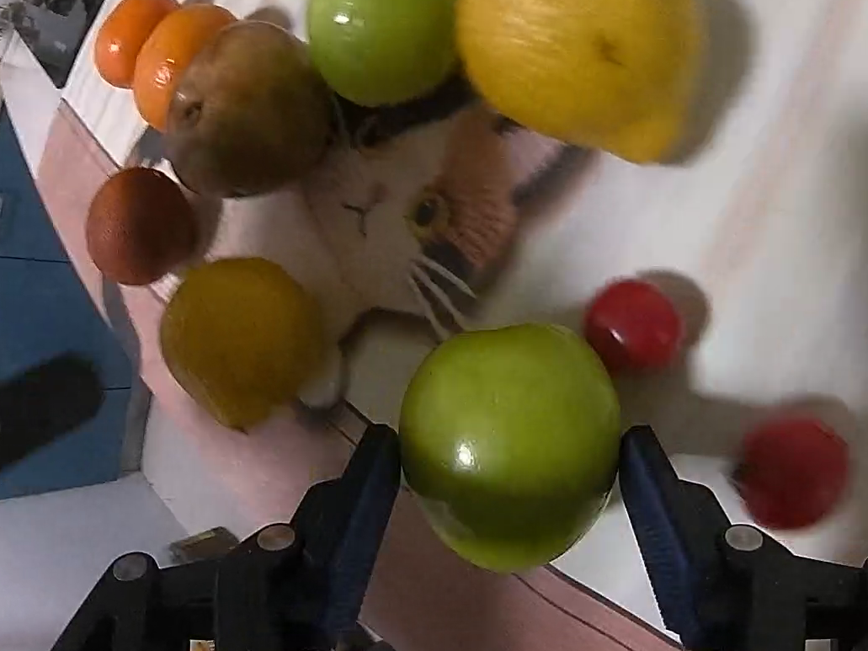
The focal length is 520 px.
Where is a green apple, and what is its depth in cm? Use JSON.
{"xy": [508, 421], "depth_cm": 10.0}
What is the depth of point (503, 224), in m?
0.160
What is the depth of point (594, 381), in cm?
11.0
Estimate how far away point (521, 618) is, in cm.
15.2
